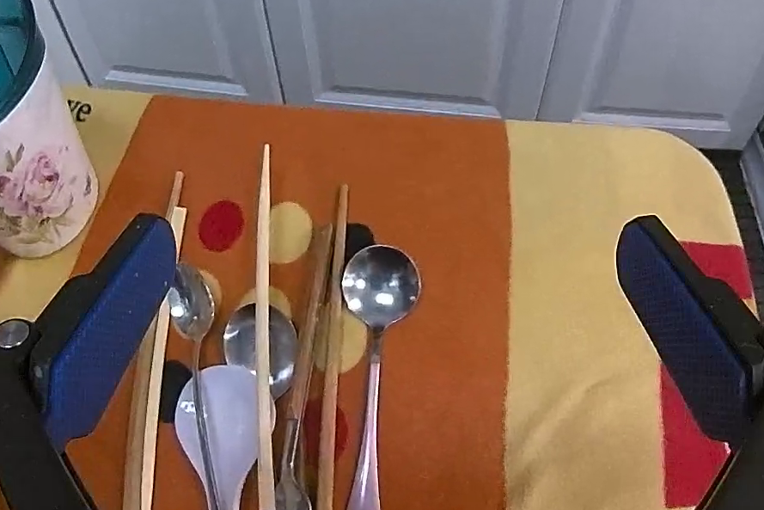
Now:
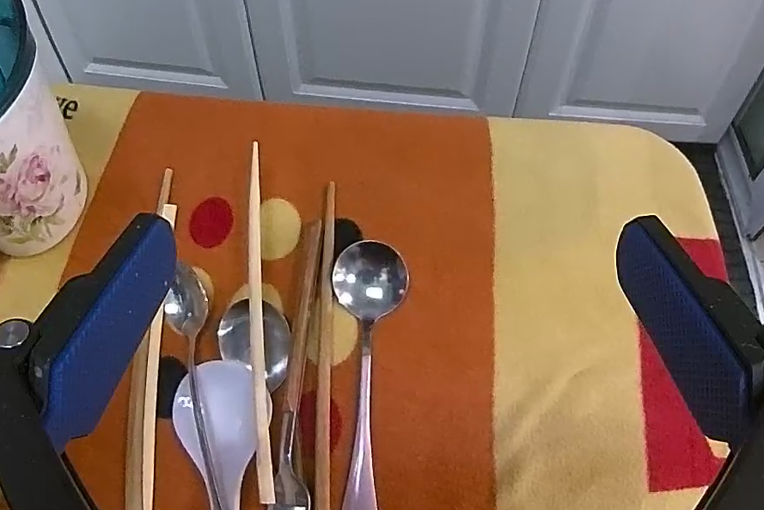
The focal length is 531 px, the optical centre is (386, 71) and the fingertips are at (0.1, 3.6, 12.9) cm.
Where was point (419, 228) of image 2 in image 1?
[433, 233]
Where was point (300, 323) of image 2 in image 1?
[307, 329]
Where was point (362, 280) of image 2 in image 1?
[372, 286]
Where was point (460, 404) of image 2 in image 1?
[470, 414]
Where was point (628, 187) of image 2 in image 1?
[650, 194]
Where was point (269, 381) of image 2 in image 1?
[274, 387]
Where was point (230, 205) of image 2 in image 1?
[240, 209]
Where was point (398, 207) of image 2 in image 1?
[411, 212]
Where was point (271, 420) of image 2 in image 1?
[274, 428]
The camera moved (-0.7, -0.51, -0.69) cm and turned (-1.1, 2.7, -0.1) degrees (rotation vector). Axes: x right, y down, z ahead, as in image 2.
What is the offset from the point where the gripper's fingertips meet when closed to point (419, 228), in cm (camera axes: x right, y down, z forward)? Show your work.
In image 1: (433, 233)
Lens distortion: small
Without the rotation = (433, 233) rotated by (1.1, -2.7, 0.1) degrees = (407, 222)
Disparity in x = 407 - 419 = -12 px
Pixels from centre = 407 - 386 = 21 px
Depth = (focal length × move right - pixels from centre × move ahead) / disparity = (531 × (-0.7) - 21 × (-0.69)) / (-12) = (-371.7 - (-14.49)) / (-12) = -357.21 / (-12) = 29.8 cm
Right of the camera ≈ 1.9 cm
Down from the camera ≈ 9.1 cm
Offset = (right, down, depth) - fingertips = (1.9, 9.1, 29.8) - (0.1, 3.6, 12.9) = (1.8, 5.5, 16.9) cm
Is that point where the fingertips would close? no
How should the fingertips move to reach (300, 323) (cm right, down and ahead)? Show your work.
In image 1: (307, 329)
Lens distortion: noticeable, but triangulation still works here
Without the rotation = (307, 329) rotated by (1.1, -2.7, 0.1) degrees = (282, 318)
Disparity in x = 282 - 300 = -18 px
Pixels from centre = 282 - 386 = -104 px
Depth = (focal length × move right - pixels from centre × move ahead) / disparity = (531 × (-0.7) - (-104) × (-0.69)) / (-18) = (-371.7 - 71.76) / (-18) = -443.46 / (-18) = 24.6 cm
Right of the camera ≈ -4.4 cm
Down from the camera ≈ 12.8 cm
Offset = (right, down, depth) - fingertips = (-4.4, 12.8, 24.6) - (0.1, 3.6, 12.9) = (-4.5, 9.2, 11.7) cm
Is that point where the fingertips would close? no
